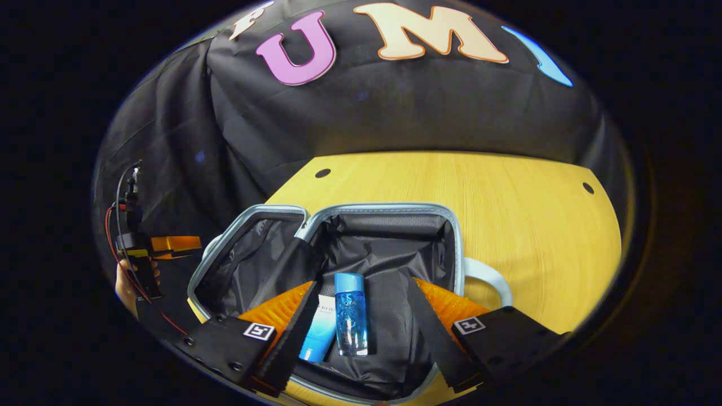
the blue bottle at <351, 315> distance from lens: 7in.
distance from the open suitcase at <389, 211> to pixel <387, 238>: 2in.
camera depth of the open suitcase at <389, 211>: 11in.
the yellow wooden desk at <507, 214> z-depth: 11in.
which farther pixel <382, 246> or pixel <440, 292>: Pixel <382, 246>.
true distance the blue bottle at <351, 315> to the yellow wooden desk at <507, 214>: 14in.
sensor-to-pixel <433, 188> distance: 16in.
